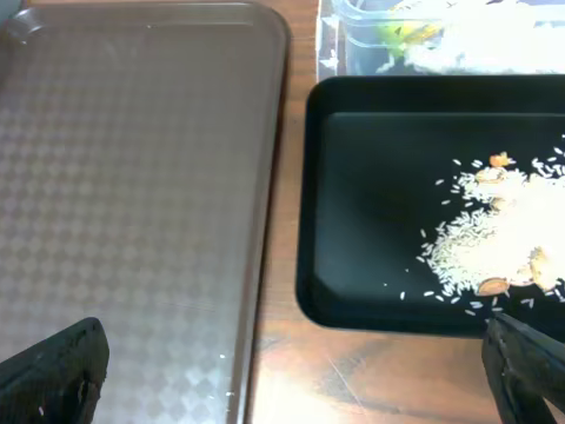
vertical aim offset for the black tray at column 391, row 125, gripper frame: 0.3 centimetres up
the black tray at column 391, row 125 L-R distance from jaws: 8.6 centimetres right
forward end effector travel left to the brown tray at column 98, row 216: 22.4 centimetres
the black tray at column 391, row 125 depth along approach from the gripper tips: 25.0 centimetres
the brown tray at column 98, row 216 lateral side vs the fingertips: left
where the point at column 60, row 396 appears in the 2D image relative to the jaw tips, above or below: below
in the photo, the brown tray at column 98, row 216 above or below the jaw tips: above
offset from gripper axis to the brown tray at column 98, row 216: 16.5 centimetres left, 7.0 centimetres down
